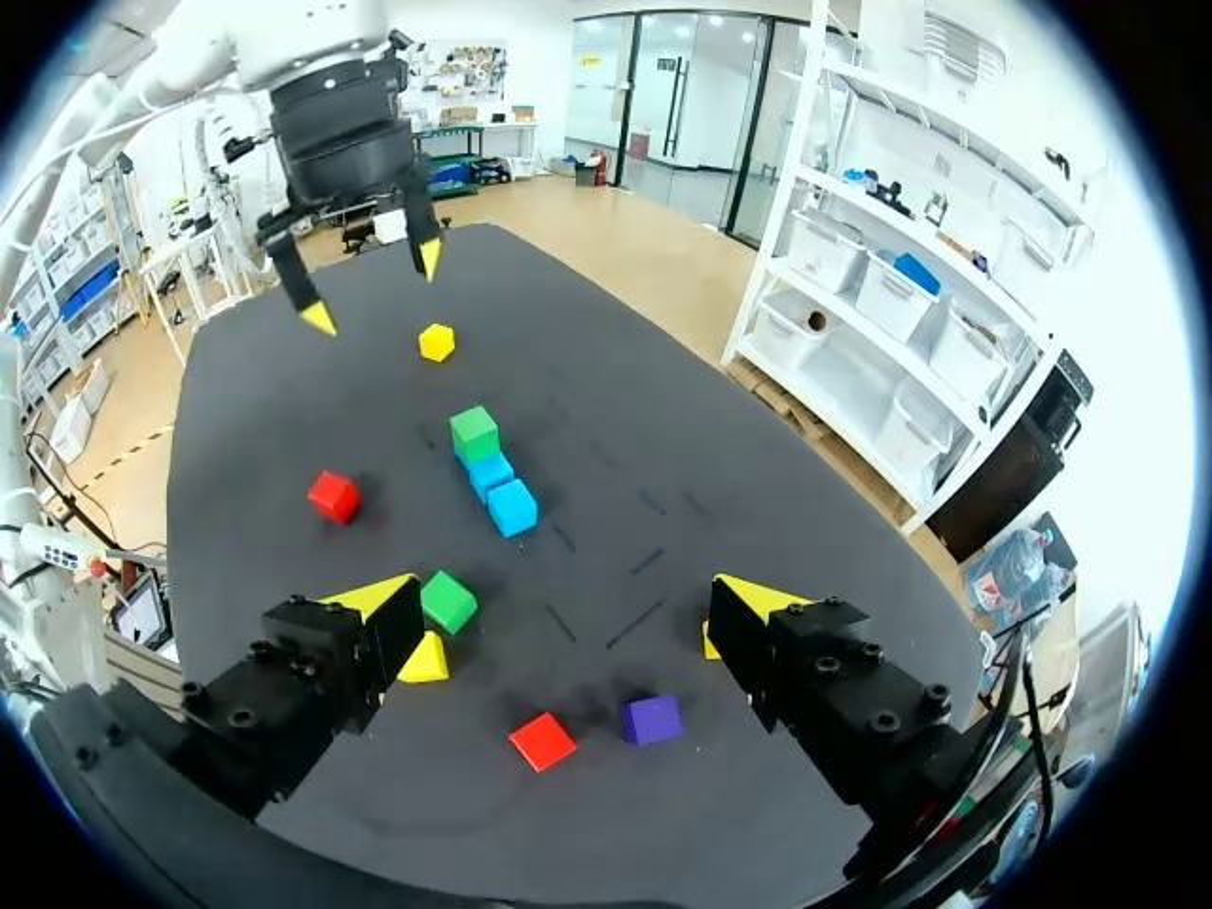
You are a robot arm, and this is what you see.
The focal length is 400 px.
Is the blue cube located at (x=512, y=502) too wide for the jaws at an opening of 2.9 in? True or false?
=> False
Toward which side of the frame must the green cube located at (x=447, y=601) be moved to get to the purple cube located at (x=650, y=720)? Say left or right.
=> right
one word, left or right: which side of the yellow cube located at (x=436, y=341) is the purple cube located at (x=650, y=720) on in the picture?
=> right
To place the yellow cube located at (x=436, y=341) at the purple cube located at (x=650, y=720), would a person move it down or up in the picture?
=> down
